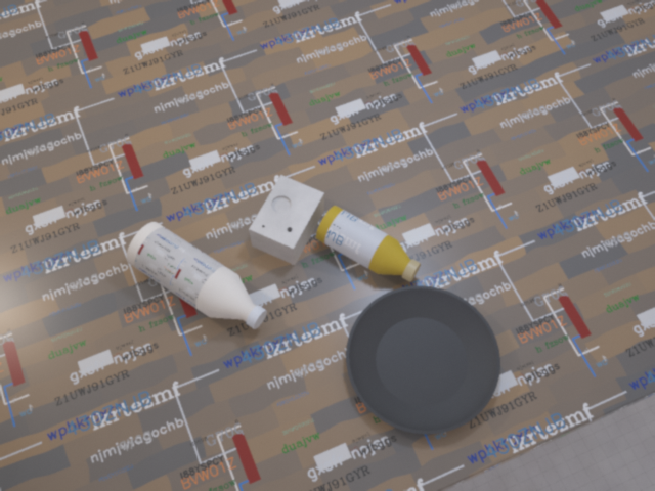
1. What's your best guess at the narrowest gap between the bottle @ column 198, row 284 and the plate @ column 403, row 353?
11.6 centimetres
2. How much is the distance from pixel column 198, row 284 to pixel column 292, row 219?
16.2 centimetres
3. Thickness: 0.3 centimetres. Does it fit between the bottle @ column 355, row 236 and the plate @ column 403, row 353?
yes
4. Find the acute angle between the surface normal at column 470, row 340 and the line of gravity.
21°
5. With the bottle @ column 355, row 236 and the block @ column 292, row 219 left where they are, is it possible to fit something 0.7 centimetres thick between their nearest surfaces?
yes
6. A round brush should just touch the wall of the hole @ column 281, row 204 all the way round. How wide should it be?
2.9 centimetres
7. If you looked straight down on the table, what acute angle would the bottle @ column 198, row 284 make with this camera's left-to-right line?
34°
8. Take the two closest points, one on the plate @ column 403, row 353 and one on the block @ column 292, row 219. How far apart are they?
12.3 centimetres
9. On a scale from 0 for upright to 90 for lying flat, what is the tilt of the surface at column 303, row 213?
90°
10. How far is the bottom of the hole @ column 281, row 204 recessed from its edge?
0.5 centimetres
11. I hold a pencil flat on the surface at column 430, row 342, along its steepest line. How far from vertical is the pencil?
90°
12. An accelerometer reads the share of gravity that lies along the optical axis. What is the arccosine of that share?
26°
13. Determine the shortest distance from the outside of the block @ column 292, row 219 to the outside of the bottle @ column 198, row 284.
6.0 centimetres
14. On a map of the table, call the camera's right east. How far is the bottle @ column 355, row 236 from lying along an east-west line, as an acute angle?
33°
